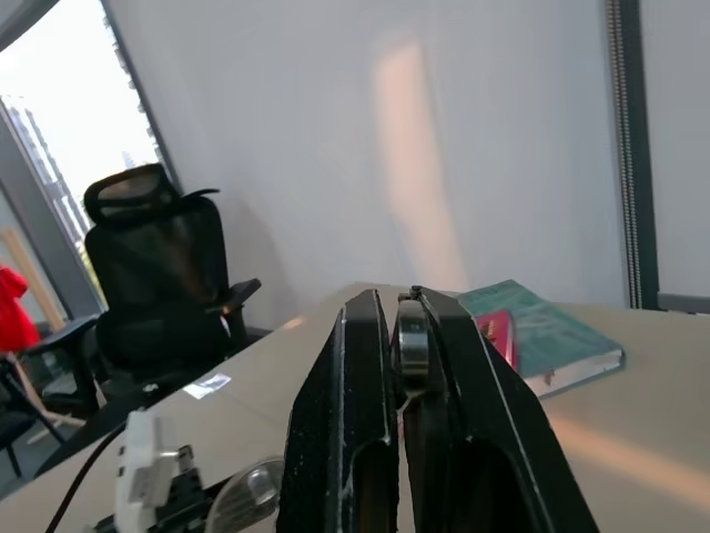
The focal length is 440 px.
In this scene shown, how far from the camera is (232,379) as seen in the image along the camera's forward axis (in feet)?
2.405

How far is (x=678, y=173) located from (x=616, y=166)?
95 mm

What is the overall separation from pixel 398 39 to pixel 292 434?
3.209 ft

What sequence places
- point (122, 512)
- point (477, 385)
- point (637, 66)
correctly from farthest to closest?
point (637, 66) > point (122, 512) > point (477, 385)

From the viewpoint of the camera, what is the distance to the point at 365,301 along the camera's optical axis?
89mm

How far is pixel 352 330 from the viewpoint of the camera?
3.05 inches

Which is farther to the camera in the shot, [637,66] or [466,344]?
[637,66]

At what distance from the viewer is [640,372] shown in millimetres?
465

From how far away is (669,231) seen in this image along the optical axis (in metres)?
0.709

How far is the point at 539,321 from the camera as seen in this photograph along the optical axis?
56.1 centimetres

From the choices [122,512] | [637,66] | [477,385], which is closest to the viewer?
[477,385]

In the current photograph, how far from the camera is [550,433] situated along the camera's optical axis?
61mm

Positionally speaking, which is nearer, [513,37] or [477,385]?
[477,385]

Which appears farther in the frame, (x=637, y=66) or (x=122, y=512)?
(x=637, y=66)

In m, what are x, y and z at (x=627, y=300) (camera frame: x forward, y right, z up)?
(0.781, 0.501, -0.060)

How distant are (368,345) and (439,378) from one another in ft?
0.042

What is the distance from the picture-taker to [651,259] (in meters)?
0.728

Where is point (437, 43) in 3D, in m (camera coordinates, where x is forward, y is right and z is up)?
(0.854, 0.173, 0.440)

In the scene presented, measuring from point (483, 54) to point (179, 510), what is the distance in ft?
2.796

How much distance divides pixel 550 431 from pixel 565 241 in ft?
2.852

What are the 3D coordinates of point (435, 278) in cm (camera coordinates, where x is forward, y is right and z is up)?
(106.1, 20.8, -2.7)

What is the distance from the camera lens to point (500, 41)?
791mm

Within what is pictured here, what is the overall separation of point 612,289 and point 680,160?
24.7cm
